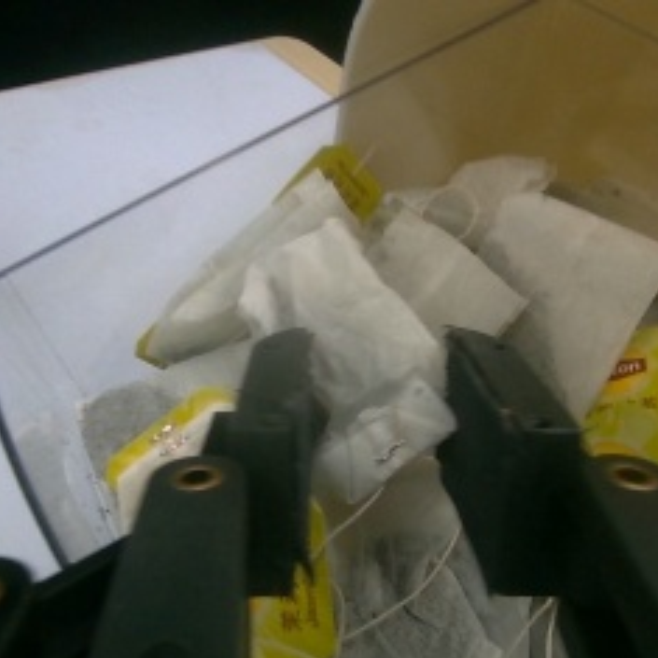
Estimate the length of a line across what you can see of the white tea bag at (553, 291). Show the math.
Physical size ≈ 3.6 cm
Opposite edges: (481, 249), (628, 336)
Size in the image = √((628 − 481)² + (336 − 249)²) = 171 px
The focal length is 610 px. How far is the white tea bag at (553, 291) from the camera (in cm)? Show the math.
Distance = focal length × physical size / size in the image = 610 × 3.6 / 171 = 12.8 cm
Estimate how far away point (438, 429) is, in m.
0.089
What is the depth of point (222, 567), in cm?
5.5
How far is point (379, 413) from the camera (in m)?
0.090
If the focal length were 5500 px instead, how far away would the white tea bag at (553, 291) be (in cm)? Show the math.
Distance = focal length × physical size / size in the image = 5500 × 3.6 / 171 = 115.8 cm
